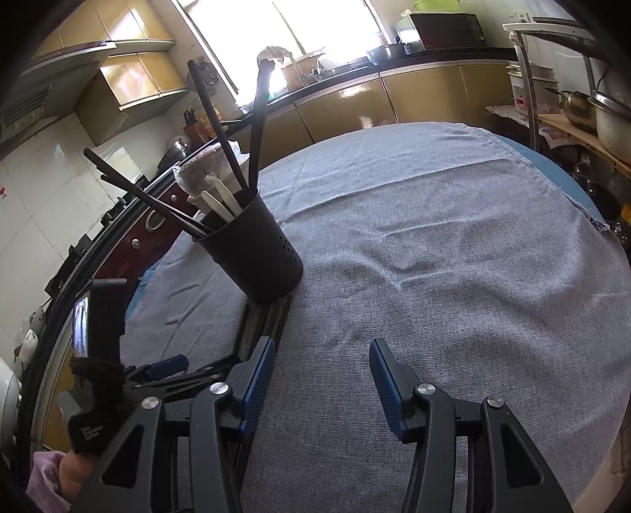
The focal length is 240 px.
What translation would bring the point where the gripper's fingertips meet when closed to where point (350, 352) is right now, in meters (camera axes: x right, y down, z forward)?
(0.023, 0.021, 0.053)

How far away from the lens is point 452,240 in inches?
8.18

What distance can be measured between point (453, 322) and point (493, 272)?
6.0 centimetres

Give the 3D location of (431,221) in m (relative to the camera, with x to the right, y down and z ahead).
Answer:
(0.121, -0.061, 0.237)

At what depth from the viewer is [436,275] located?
0.192 metres

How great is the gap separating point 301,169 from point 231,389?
20.75 inches

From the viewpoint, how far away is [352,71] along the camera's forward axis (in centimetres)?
80.3

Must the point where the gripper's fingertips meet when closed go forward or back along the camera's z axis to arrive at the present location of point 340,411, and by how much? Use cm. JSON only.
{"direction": "forward", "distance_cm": 2.4}

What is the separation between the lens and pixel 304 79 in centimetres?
113.0

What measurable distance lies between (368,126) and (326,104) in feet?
0.747

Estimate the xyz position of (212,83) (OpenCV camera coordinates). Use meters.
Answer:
(-0.756, -1.379, 1.179)

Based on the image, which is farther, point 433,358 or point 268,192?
point 268,192

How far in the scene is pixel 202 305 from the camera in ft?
1.040

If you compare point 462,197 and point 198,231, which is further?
point 462,197

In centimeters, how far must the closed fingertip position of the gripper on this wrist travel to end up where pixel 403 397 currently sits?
6.1

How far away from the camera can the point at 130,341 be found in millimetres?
355

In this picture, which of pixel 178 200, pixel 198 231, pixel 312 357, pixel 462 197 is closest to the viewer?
pixel 312 357

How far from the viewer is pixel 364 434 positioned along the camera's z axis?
13.6 centimetres

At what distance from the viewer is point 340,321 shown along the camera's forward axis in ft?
0.672

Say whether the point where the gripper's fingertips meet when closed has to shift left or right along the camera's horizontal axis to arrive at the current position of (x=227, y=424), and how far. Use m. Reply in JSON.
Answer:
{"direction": "left", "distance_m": 0.031}

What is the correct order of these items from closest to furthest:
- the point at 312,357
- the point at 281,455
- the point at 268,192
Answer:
the point at 281,455 < the point at 312,357 < the point at 268,192

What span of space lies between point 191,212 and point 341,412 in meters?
0.858

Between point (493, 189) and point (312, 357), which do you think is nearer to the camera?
point (312, 357)

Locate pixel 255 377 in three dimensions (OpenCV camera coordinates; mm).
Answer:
(-26, 40, 90)

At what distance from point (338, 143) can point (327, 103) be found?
1.912ft

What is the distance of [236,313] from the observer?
0.272 meters

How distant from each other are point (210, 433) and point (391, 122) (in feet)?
4.130
